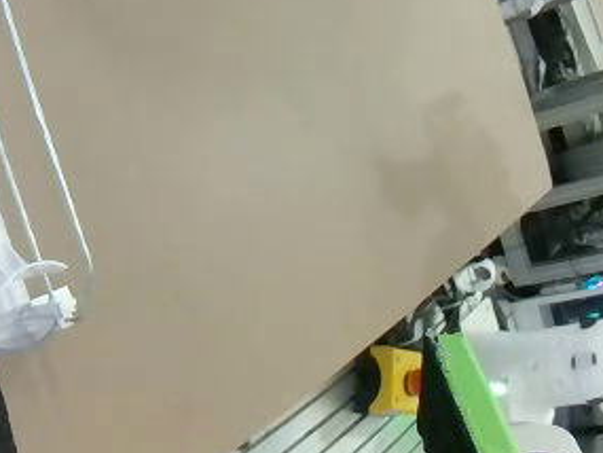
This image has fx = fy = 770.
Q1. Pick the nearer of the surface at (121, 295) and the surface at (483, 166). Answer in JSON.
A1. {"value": "surface at (121, 295)"}

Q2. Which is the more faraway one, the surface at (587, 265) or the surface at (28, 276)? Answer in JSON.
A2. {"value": "surface at (587, 265)"}

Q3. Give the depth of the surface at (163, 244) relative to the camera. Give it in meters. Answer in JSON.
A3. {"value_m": 0.543}

